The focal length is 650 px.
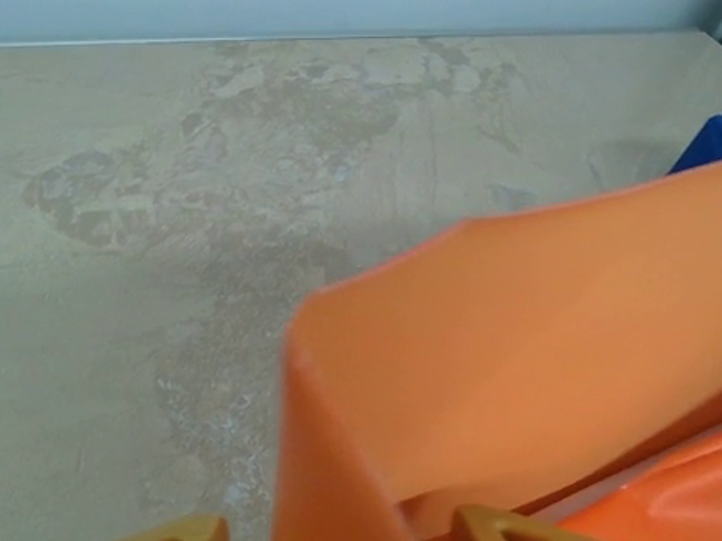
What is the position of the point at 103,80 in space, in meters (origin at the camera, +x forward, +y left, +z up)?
(0.412, 0.165, 0.122)

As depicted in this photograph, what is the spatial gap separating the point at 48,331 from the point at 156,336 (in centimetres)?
4.7

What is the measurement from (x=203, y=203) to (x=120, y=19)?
0.809 feet

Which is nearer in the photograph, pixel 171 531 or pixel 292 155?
pixel 171 531

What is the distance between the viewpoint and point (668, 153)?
50.5 cm

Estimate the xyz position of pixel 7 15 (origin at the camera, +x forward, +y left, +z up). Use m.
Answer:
(0.475, 0.263, 0.190)

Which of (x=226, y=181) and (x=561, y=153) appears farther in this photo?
(x=561, y=153)

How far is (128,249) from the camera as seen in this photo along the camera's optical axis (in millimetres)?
321

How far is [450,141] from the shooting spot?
45.1 cm

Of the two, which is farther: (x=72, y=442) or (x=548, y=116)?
(x=548, y=116)

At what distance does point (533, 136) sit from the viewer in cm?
47.8

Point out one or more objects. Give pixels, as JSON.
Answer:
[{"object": "paper", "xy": [555, 372]}]

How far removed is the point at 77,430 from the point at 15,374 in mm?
38

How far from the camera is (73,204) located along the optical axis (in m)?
0.33

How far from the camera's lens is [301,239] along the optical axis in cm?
35.3

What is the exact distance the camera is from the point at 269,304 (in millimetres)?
317

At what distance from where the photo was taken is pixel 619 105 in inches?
21.30

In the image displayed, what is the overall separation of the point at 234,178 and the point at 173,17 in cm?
22.9
